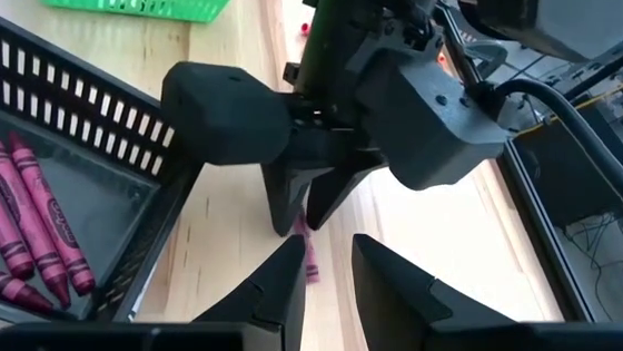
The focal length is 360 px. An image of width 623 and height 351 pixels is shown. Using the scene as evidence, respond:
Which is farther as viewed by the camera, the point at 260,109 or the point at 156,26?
the point at 156,26

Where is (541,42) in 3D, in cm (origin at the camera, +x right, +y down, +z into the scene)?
(7.7, -4.5, 12.4)

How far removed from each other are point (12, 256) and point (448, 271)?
304 mm

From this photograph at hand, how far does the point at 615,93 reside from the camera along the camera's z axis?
8.988 ft

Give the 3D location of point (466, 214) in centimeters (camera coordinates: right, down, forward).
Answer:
(16.0, 4.0, 37.4)

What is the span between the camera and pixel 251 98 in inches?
6.55

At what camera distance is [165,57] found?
0.270 m

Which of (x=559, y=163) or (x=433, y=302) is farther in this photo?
(x=559, y=163)

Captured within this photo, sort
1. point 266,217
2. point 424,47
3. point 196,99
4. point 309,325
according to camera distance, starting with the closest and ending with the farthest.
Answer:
1. point 196,99
2. point 424,47
3. point 309,325
4. point 266,217

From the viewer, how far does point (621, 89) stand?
107.18 inches

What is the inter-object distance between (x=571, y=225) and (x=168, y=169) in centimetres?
278.0

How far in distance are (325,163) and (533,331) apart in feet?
0.592

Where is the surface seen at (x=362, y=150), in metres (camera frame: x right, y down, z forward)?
(0.032, -0.015, 0.231)

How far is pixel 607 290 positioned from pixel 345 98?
8.965 feet

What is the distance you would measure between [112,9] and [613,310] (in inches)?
108.79

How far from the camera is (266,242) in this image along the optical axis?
23.4cm

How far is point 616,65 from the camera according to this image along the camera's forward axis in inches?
103.78

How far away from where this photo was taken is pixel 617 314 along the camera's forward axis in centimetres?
208.1

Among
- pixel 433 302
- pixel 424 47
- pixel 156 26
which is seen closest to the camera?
pixel 433 302

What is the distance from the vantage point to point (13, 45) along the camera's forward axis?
16.6 cm

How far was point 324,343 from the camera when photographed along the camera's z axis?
0.714 ft

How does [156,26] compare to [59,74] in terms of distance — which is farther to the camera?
[156,26]

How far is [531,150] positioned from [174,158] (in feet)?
8.051
